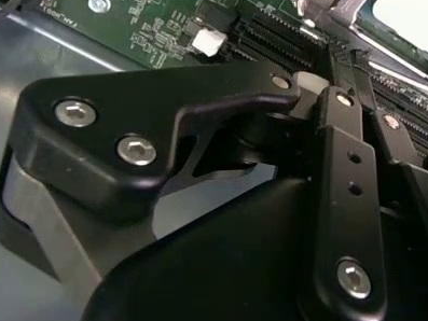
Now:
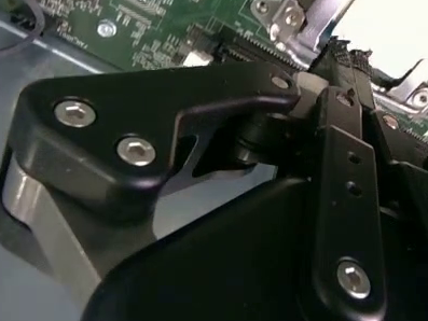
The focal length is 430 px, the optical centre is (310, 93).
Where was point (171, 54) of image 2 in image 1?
[177, 34]
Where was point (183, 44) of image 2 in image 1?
[191, 22]
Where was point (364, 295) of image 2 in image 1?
on the gripper
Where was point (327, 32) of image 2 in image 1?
[367, 6]
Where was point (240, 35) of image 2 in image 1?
[261, 10]
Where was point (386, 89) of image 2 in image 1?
out of view
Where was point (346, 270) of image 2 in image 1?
on the gripper
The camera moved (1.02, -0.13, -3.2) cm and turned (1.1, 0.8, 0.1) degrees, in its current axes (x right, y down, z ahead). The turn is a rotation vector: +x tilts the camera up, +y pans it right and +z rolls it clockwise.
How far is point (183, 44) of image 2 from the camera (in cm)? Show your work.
Same point in image 1: (191, 22)
Lens distortion: small
Without the rotation = (191, 22) rotated by (-1.1, -0.8, -0.1) degrees = (185, 30)
Parallax in y = 30 − 44 = -14 px
Pixels from centre = 30 − 93 = -63 px
Depth = (focal length × move down − pixels from centre × move ahead) / parallax = (430 × (-0.13) − (-63) × (-3.2)) / (-14) = (-55.9 − 201.6) / (-14) = -257.5 / (-14) = 18.4 cm
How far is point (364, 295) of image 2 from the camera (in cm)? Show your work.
Same point in image 1: it moves with the camera, so can't triangulate
Depth by eye ≈ 6.1 cm
